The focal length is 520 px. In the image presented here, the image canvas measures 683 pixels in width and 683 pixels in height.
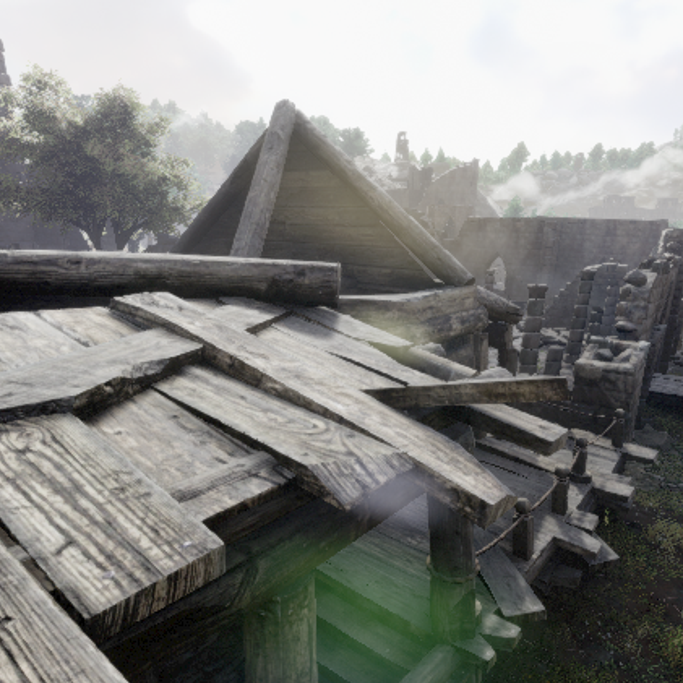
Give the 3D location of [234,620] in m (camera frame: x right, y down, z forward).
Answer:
(-0.52, 1.37, 2.46)

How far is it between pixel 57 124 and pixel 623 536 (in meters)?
20.4

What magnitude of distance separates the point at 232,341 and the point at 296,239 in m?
8.20

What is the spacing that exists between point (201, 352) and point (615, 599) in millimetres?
8587

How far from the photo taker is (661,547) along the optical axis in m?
9.52

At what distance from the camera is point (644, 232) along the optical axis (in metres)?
36.1

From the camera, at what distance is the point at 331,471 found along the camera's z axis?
2.34 metres

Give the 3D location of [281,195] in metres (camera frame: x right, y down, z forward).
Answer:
(-1.22, -3.05, 11.73)

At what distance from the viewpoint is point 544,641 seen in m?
7.19

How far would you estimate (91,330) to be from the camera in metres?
3.75

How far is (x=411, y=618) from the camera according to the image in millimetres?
5044

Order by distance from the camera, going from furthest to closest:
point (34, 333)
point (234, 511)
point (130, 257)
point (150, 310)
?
point (130, 257)
point (150, 310)
point (34, 333)
point (234, 511)

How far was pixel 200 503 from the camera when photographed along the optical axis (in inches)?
82.1

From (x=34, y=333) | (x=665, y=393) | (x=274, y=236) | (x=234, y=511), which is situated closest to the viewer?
(x=234, y=511)

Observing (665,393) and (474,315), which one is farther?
(665,393)

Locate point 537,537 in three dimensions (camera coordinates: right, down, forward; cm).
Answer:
(271, 270, 666)

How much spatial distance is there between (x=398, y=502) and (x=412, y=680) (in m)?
2.04

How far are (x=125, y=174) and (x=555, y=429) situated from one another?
18.6 meters

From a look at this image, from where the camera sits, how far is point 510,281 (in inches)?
1669

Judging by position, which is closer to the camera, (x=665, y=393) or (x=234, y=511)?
(x=234, y=511)

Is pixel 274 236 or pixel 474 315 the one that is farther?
pixel 274 236

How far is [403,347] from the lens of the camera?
15.3 feet

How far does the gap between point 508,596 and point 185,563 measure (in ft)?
15.8
